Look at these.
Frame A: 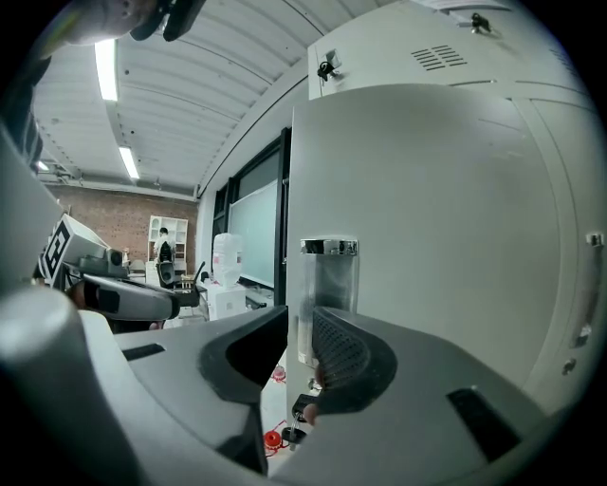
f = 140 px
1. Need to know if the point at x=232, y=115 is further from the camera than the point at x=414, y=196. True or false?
True
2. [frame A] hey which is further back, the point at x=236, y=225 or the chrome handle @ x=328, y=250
The point at x=236, y=225
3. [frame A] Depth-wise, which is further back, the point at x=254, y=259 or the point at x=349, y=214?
The point at x=254, y=259
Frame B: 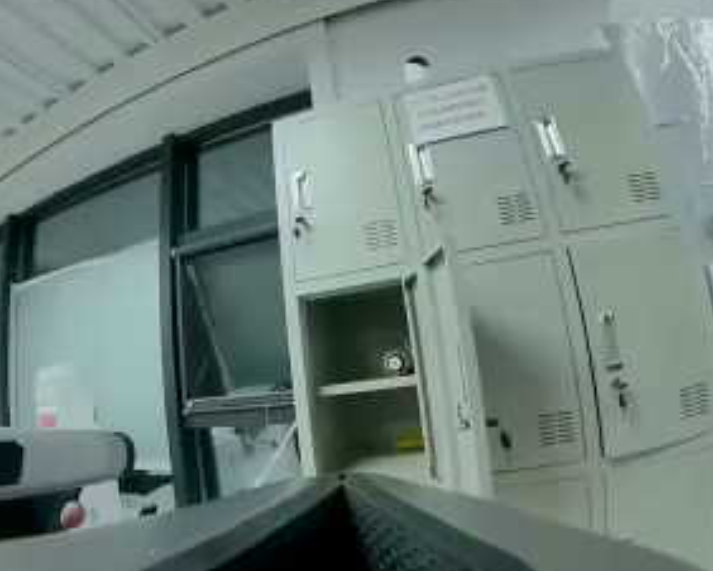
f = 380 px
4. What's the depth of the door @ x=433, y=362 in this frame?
68.4 cm
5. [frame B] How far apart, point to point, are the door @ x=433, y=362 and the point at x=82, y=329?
231.4 cm
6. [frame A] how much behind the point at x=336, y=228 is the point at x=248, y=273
182.1 cm
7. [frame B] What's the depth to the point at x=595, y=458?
62.7 cm
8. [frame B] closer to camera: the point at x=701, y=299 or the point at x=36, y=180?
The point at x=701, y=299
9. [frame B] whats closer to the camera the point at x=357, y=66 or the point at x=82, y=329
The point at x=357, y=66
